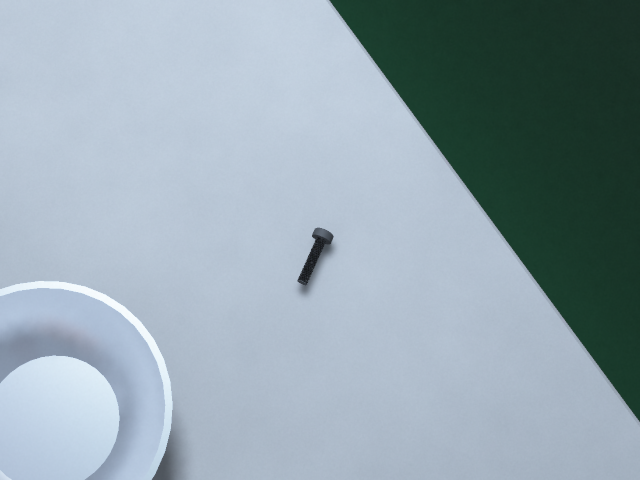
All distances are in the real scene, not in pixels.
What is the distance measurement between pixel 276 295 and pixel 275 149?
71 mm

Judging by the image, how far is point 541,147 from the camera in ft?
2.797

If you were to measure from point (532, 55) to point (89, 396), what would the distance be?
1.408ft

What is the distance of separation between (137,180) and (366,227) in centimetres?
10.9

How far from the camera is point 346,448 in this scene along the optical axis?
0.487 meters

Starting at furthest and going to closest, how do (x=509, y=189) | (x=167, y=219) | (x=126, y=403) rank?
(x=509, y=189) > (x=167, y=219) > (x=126, y=403)

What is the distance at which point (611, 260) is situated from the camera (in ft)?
2.798

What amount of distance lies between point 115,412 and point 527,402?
7.11 inches

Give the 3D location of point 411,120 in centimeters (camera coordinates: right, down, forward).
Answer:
(4.4, -5.7, 53.4)

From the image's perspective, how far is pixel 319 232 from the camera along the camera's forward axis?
50.7cm

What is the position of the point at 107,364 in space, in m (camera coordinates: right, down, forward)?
(-0.093, 0.055, 0.490)

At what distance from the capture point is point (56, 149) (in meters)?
0.528

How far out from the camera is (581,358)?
49.9 centimetres

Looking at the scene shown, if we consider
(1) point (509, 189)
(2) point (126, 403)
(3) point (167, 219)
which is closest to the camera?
(2) point (126, 403)

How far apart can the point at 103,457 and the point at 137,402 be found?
2.8 centimetres

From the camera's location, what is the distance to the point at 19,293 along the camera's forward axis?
1.560ft

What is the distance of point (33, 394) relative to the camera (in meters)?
0.489

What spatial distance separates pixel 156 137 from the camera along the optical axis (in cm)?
53.0

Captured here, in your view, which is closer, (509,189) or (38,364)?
(38,364)

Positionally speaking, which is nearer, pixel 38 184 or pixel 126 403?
pixel 126 403

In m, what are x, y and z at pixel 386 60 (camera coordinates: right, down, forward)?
(0.063, -0.171, 1.065)

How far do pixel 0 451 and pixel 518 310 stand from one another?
0.236 meters

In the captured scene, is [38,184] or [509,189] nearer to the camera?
[38,184]
